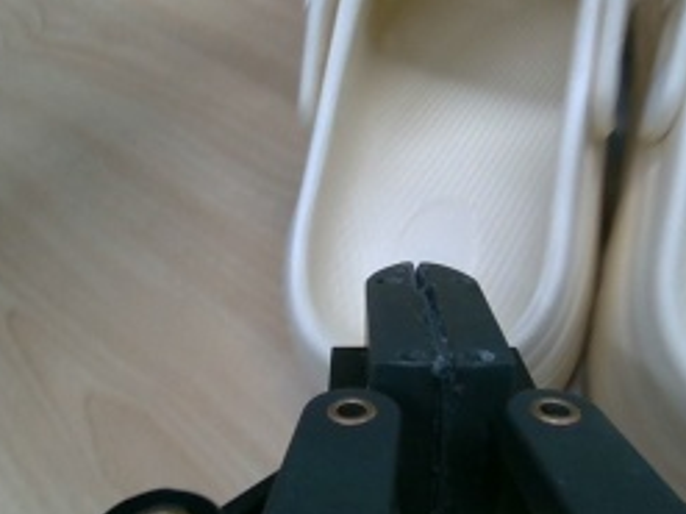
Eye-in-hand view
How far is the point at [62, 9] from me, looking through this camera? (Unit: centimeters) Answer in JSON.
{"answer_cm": 37.6}
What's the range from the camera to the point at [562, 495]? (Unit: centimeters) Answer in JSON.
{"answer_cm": 5.8}
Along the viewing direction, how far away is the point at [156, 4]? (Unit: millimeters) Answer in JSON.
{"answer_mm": 358}
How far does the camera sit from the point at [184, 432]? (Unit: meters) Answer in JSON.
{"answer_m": 0.195}
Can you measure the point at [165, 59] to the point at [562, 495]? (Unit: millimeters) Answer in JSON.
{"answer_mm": 315}
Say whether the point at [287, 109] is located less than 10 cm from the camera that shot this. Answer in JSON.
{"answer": false}
